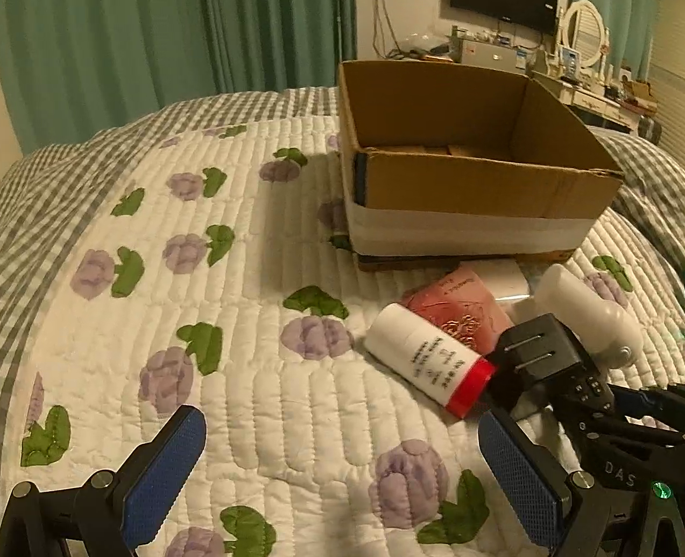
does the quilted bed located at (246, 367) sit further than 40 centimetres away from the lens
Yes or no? No.
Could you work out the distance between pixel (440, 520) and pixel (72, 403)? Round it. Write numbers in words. Twenty-one centimetres.
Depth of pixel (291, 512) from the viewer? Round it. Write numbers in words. Thirteen centimetres.
